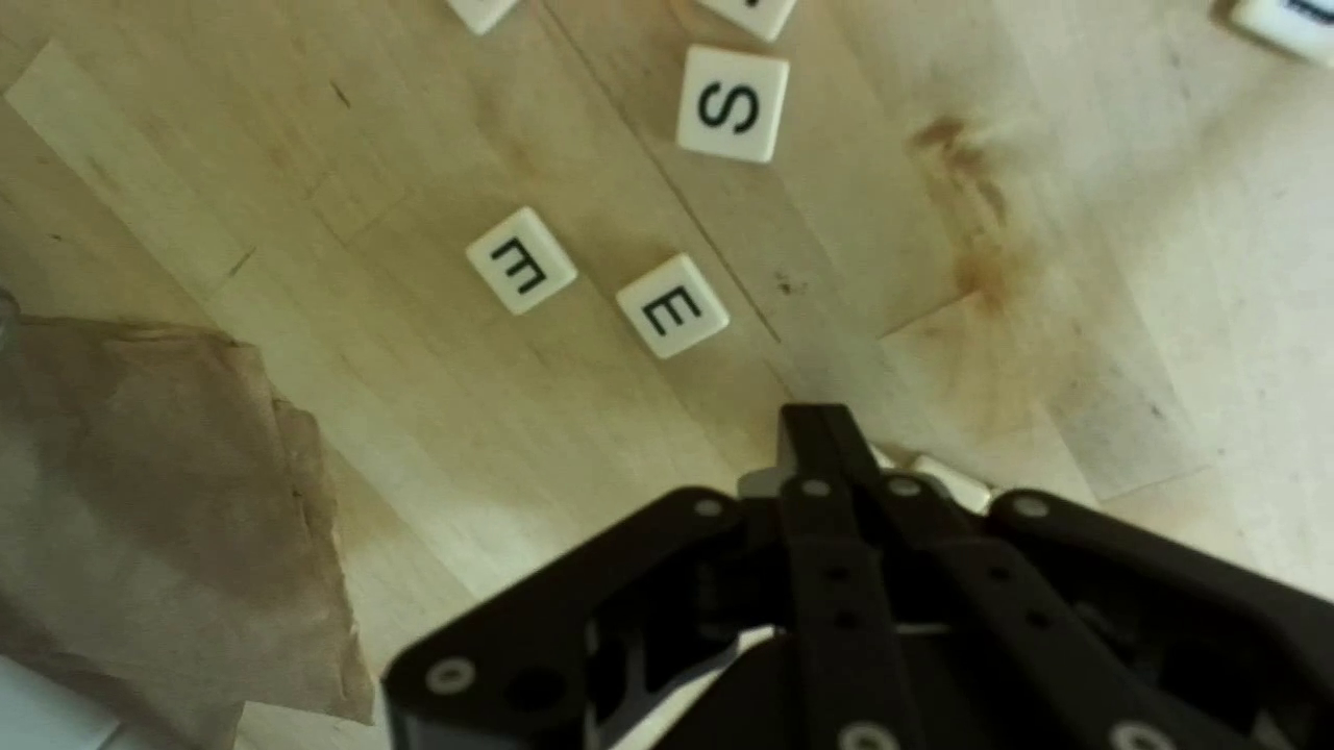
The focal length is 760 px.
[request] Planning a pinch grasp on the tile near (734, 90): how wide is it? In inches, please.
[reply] About 0.7 inches, judging by the image.
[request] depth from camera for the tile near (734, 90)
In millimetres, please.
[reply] I'd say 142 millimetres.
